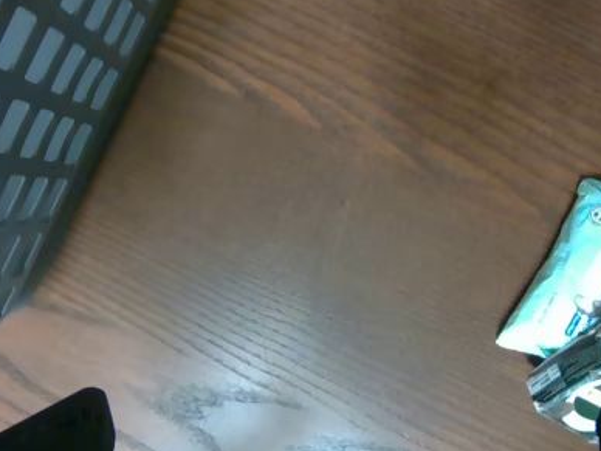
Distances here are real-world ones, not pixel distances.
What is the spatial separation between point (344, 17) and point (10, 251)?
256 mm

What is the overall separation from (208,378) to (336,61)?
239mm

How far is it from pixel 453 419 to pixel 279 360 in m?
0.127

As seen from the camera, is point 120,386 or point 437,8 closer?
point 437,8

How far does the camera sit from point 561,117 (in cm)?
32.7

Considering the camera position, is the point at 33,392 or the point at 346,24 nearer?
the point at 346,24

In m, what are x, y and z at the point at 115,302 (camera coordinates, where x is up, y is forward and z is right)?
(-0.055, 0.368, -0.130)

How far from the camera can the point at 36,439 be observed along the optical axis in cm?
8.0

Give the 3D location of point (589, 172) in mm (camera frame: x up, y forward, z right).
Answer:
(36, 324, 197)

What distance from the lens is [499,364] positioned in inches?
13.05

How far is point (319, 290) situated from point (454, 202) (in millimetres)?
111

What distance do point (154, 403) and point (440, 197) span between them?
24.9cm

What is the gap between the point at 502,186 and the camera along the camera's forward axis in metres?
0.332

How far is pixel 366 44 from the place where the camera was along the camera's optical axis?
13.60 inches

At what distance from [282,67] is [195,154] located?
0.279 feet

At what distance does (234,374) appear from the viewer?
0.357 m

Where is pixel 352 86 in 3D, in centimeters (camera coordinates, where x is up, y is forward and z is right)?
(9.6, 34.7, 3.6)

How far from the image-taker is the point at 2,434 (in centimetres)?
7.9

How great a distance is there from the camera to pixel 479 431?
33.3 centimetres

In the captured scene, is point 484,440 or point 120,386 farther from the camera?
point 120,386

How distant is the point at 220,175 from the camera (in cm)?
35.9
